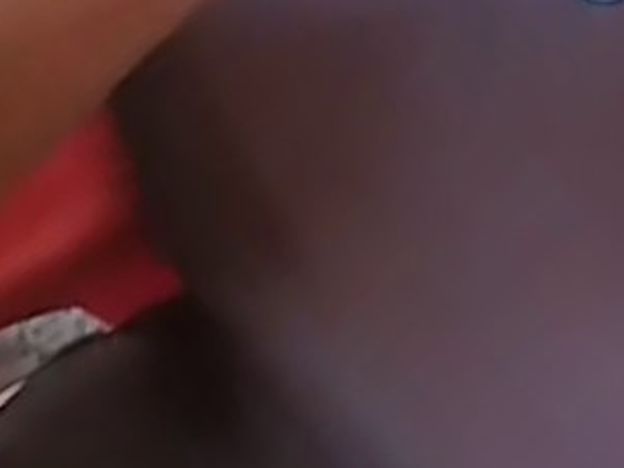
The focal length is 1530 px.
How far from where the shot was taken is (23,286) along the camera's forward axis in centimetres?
34.9

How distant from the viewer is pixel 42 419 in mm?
406

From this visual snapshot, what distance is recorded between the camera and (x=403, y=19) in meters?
0.319

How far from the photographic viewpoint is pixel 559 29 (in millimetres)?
316

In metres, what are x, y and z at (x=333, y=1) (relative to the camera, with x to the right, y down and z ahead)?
(0.005, -0.049, 0.320)

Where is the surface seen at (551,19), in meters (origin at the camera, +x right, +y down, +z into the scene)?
(0.050, -0.045, 0.316)

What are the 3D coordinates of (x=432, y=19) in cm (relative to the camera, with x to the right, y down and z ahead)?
(2.5, -4.5, 31.9)

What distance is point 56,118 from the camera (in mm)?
277

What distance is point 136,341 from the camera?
0.404 m

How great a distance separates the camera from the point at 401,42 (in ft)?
1.047

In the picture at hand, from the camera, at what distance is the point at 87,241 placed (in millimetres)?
349

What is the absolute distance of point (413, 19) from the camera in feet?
1.047
